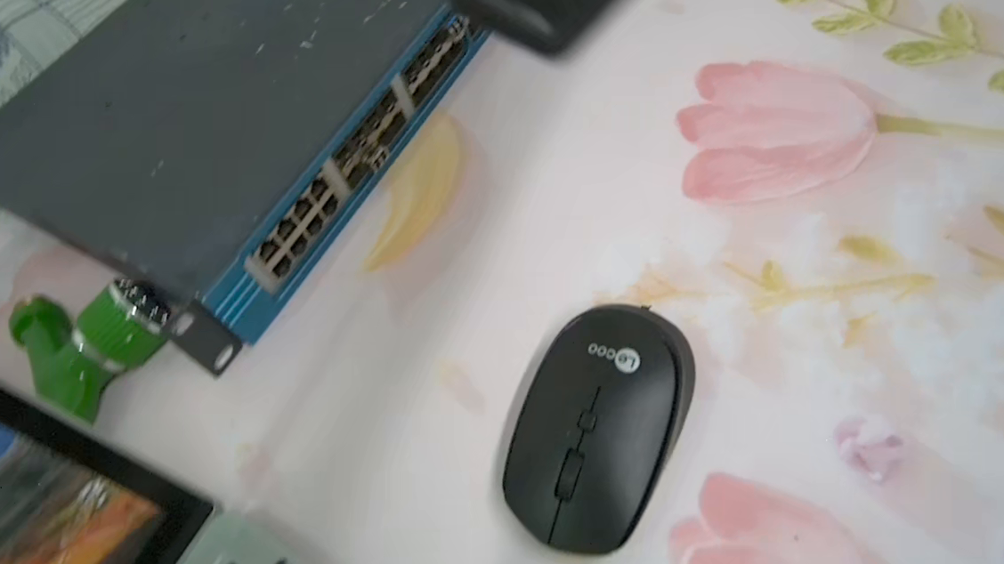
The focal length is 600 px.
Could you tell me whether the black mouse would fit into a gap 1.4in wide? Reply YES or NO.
NO.
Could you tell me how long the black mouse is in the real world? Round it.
4in.
